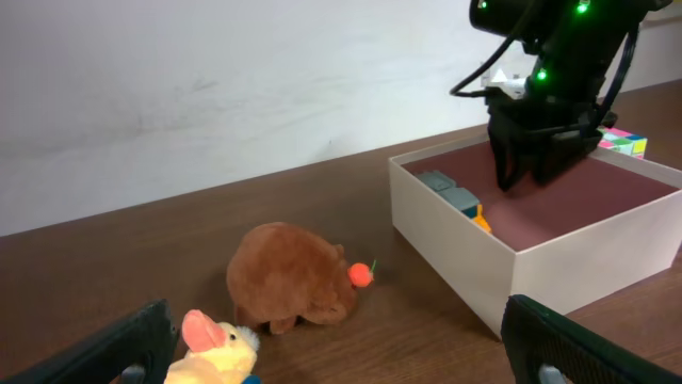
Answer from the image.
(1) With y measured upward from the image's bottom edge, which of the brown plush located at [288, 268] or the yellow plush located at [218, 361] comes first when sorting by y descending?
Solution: the brown plush
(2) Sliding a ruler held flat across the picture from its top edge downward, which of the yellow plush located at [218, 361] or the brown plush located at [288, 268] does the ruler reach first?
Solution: the brown plush
